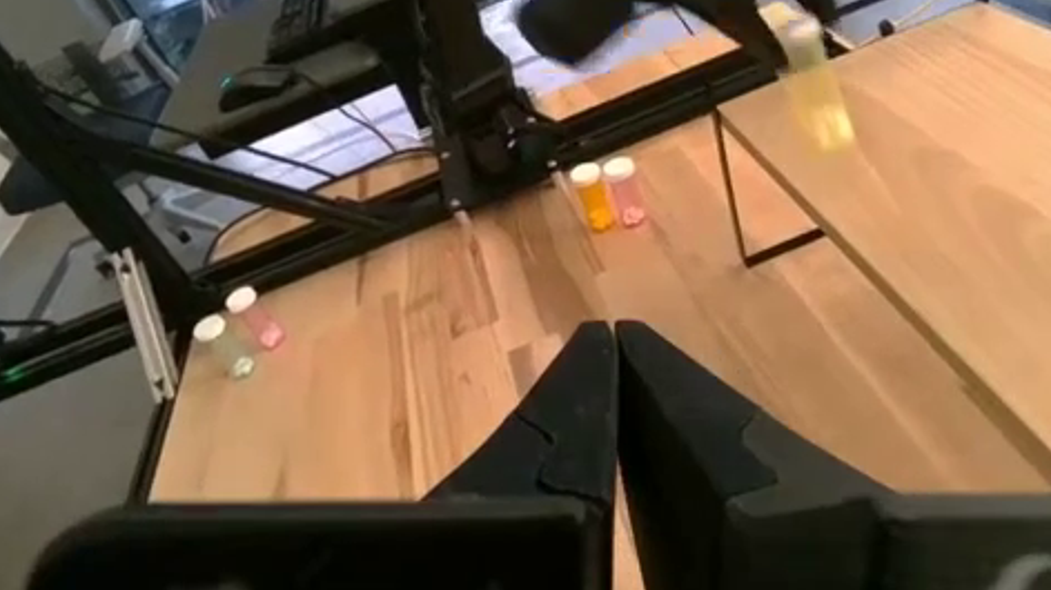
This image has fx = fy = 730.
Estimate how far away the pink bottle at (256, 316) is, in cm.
69.8
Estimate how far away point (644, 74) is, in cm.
86.1
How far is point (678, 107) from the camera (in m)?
0.770
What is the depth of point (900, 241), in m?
0.345
